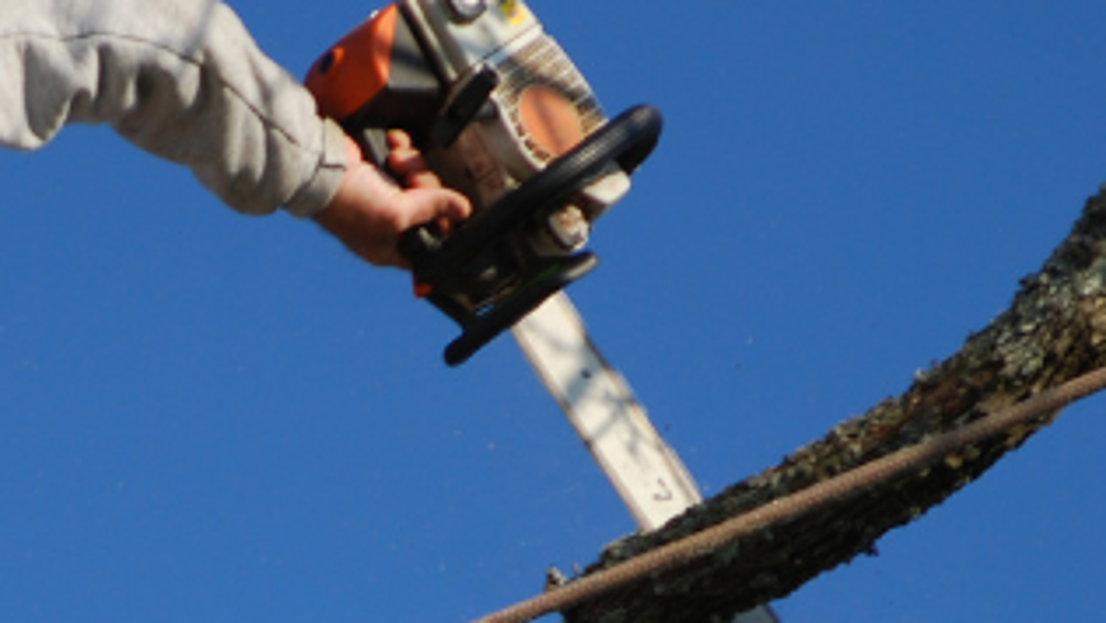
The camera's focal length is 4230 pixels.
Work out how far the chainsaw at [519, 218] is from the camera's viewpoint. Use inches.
134.8 in.

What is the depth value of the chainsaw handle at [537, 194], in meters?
3.407 m.

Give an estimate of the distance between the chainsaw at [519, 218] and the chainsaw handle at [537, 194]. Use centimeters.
2.7 cm.

